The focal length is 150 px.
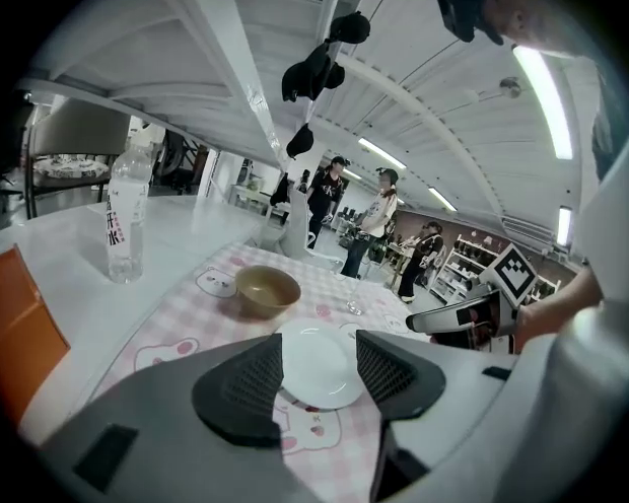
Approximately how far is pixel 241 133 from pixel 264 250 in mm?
412

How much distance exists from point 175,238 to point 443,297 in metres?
4.928

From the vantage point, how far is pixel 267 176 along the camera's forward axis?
4.345 metres

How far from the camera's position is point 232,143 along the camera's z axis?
634 millimetres

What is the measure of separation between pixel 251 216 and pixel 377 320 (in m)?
1.050

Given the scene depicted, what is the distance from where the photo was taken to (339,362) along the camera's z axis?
0.208m

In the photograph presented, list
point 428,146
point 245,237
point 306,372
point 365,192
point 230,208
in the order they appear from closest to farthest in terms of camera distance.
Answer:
point 306,372 → point 245,237 → point 230,208 → point 428,146 → point 365,192

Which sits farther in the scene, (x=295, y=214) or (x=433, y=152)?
(x=433, y=152)

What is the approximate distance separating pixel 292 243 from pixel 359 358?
103.3 cm

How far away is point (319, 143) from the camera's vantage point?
4265 millimetres

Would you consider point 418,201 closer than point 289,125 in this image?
No

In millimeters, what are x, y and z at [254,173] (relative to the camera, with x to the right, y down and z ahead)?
(-1824, -2355, 4186)

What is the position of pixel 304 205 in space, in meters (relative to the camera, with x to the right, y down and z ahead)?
(-0.056, -0.269, 0.868)

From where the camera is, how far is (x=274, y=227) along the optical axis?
3.572m

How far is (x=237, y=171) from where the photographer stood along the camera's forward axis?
127.1cm

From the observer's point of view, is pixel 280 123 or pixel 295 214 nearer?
pixel 295 214

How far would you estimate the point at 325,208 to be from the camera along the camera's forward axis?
200.8 cm

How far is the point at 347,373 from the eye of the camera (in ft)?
0.629

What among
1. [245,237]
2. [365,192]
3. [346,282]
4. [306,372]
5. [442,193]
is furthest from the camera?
[365,192]

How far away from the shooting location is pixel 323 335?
0.833ft

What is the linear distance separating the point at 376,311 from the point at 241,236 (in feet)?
1.973

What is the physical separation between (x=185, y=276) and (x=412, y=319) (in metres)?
0.386

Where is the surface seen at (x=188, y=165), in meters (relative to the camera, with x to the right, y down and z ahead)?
(-3.229, -2.213, 2.980)
